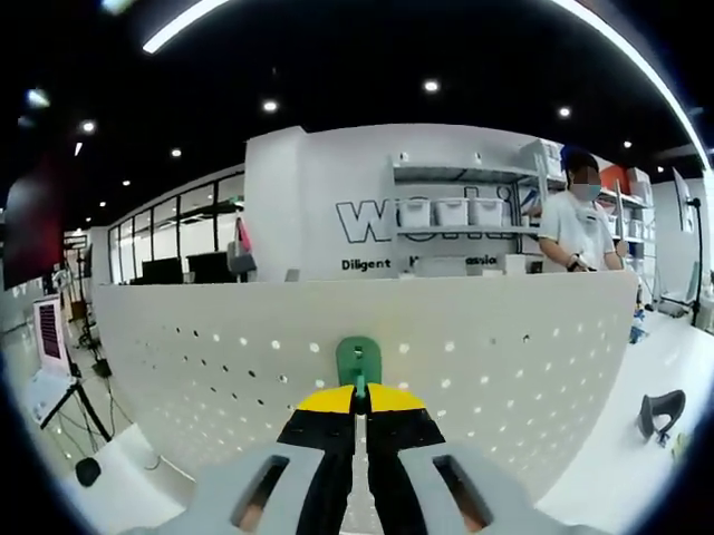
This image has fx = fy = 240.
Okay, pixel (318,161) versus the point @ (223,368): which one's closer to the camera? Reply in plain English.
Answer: I'd say the point @ (223,368).
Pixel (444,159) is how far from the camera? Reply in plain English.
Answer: I'd say 7.5 feet.
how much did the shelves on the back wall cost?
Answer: i can't tell the price of the shelves from a photo.
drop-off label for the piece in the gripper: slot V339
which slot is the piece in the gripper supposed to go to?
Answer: it's supposed to go to slot V339.
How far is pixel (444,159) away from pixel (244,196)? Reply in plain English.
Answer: Looks like 7.6 feet.
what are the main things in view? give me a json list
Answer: ["white perforated board", "green plastic piece", "gripper with yellow tips", "person", "shelves", "storage bins", "ceiling lights", "wall lettering"]
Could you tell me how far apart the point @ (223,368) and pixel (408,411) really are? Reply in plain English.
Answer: I'd say 0.5 feet.
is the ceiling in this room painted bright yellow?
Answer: no, it's black
